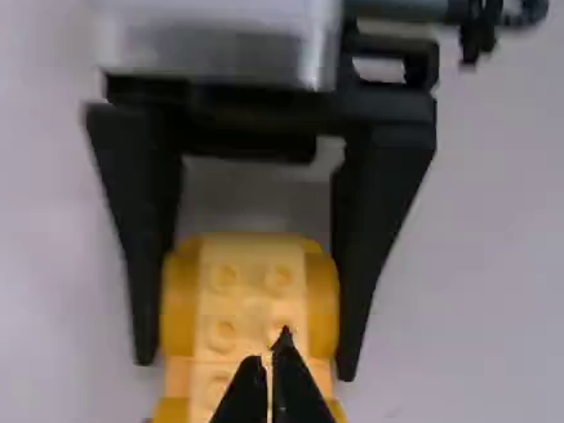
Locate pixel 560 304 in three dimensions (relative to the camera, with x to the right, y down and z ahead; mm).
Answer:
(112, 37, 205)

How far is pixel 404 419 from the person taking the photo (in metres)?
0.18

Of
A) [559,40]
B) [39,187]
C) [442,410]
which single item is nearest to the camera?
[442,410]

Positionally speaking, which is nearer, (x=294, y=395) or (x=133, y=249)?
(x=294, y=395)

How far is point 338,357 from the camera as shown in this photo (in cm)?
16.9

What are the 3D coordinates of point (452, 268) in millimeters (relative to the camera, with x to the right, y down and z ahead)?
(69, 23, 208)

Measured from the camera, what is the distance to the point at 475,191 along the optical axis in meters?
0.23

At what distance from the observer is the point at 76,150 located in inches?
8.66

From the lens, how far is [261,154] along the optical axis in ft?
0.63

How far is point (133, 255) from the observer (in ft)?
0.50

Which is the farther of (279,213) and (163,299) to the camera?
(279,213)

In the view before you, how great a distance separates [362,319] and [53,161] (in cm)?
14.8

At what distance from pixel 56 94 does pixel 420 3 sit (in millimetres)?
176

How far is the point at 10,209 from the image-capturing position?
203mm

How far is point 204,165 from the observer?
222mm

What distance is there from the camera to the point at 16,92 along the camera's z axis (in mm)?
233

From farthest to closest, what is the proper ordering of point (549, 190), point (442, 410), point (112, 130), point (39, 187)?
point (549, 190) → point (39, 187) → point (442, 410) → point (112, 130)

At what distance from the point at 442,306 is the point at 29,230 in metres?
0.17

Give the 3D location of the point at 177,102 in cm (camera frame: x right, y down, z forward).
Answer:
(-3.0, -3.1, 14.4)

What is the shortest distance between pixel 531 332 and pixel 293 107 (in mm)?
133

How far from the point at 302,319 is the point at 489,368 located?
0.273 ft

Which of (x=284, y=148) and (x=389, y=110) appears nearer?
(x=389, y=110)

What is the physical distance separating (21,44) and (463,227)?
0.23 meters
